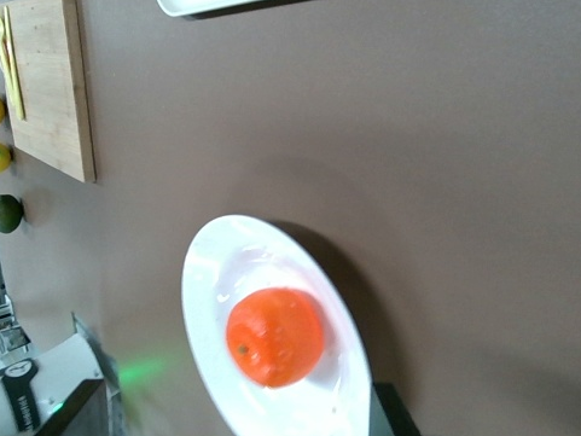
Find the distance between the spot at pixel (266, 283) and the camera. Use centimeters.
37.5cm.
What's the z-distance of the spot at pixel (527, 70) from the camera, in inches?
8.5in.
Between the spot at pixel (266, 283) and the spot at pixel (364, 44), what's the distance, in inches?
7.6in.
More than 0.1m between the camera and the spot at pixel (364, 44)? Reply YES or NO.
YES.
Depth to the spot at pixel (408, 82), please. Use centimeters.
26.1cm.
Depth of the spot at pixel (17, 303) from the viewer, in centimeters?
119.6cm.
